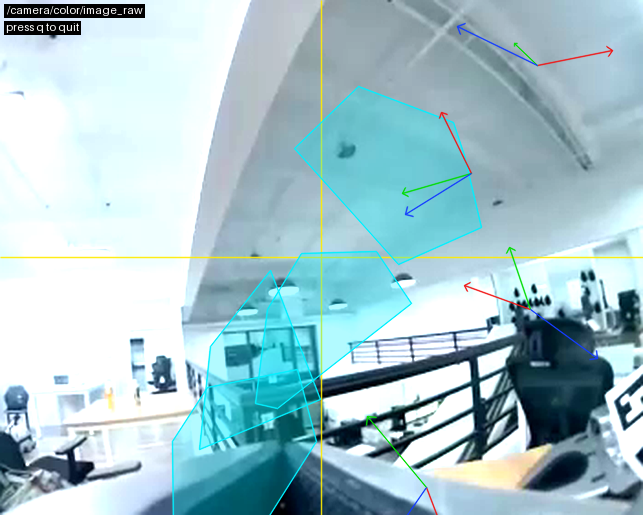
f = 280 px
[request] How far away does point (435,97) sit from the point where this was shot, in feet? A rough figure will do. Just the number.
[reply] 10
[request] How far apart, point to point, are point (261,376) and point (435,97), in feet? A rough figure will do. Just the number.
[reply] 19
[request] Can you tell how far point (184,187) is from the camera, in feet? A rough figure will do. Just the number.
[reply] 13
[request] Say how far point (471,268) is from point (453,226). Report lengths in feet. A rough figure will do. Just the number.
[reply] 3
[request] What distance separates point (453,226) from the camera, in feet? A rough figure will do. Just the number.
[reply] 20
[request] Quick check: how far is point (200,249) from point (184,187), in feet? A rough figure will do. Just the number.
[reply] 6
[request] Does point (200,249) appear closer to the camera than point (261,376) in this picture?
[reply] Yes.
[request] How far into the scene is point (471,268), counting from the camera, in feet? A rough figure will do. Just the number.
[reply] 18
